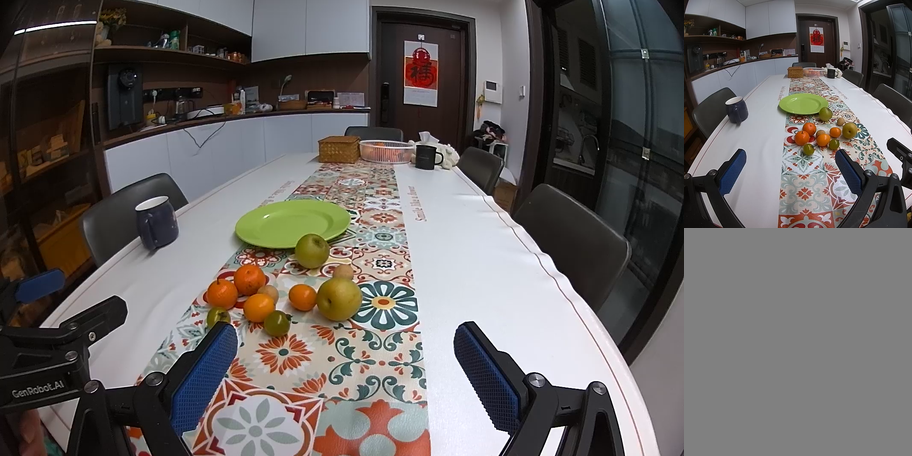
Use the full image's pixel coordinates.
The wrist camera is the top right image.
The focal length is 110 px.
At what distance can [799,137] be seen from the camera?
0.271m

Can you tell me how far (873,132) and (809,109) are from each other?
0.911ft

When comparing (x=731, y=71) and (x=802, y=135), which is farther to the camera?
(x=731, y=71)

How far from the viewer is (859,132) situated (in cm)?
31.7

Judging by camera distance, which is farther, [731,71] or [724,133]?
[731,71]

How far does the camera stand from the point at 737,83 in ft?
4.231

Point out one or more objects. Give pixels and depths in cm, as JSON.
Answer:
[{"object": "patterned floral runner", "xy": [806, 175], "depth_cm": 20.5}, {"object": "dark blue mug", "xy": [736, 110], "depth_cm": 33.6}, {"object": "bare round green plate", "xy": [803, 103], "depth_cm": 50.1}]

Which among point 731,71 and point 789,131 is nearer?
point 789,131

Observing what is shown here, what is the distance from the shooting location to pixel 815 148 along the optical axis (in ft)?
0.896

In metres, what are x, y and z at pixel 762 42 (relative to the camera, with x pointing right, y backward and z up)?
(-0.752, -1.886, 1.583)

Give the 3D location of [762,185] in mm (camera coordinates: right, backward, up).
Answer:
(-73, -181, -149)

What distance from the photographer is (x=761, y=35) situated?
160.4cm

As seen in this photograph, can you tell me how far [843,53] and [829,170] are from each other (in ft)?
8.525

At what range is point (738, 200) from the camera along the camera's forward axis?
139 millimetres

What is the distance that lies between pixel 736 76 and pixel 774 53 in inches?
42.38

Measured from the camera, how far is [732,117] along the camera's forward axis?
0.356 metres

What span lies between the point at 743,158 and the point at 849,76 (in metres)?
1.171

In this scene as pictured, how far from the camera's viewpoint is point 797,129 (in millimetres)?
344
